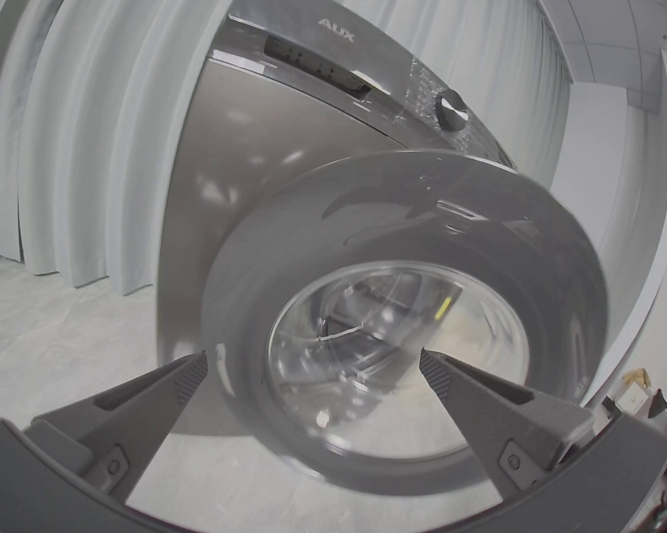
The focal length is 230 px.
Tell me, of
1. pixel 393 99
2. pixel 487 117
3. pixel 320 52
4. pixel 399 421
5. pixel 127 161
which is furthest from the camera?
pixel 487 117

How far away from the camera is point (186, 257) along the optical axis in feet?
0.73

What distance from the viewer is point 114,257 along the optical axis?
1.896 feet

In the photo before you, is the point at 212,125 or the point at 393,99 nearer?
the point at 212,125

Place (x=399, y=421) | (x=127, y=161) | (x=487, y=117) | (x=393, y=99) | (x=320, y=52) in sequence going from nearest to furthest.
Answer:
1. (x=320, y=52)
2. (x=393, y=99)
3. (x=127, y=161)
4. (x=399, y=421)
5. (x=487, y=117)

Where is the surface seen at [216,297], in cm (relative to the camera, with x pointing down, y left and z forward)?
(3.8, 13.2, 23.5)

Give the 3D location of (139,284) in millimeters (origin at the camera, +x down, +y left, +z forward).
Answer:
(87, 736, 683)

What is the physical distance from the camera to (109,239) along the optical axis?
0.55 m

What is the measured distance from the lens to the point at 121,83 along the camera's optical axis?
360 mm

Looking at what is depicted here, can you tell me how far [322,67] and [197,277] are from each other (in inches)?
10.73

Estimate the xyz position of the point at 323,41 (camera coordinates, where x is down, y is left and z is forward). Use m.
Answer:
(-0.221, 0.003, 0.158)

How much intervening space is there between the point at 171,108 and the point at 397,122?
2.240ft

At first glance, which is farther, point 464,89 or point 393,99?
point 464,89

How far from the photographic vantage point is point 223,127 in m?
0.17

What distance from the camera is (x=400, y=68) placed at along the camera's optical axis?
20.5 cm

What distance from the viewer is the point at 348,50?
172mm

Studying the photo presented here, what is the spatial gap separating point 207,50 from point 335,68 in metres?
0.13

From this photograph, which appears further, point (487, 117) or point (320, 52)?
point (487, 117)

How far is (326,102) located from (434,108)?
154 mm

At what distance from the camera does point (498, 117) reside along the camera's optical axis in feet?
3.33

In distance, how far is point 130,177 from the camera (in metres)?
0.48

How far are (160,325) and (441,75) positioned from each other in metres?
1.28

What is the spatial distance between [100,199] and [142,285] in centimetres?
36.5
